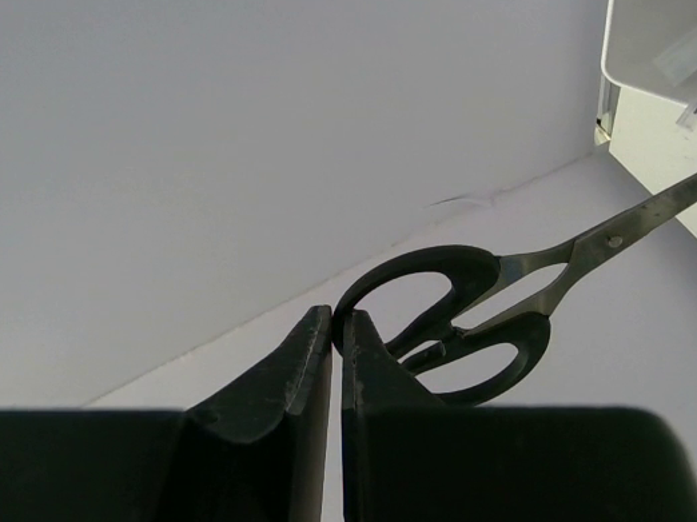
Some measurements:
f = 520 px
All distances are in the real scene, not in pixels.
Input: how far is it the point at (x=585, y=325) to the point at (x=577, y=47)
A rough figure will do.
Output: 25 cm
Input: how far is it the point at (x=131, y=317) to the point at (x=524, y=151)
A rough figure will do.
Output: 42 cm
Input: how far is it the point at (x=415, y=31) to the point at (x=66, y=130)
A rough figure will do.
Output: 25 cm
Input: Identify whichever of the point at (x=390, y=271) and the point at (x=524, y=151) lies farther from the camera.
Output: the point at (x=524, y=151)
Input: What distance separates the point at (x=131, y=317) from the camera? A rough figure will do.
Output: 49 cm
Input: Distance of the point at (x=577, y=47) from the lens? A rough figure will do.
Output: 46 cm
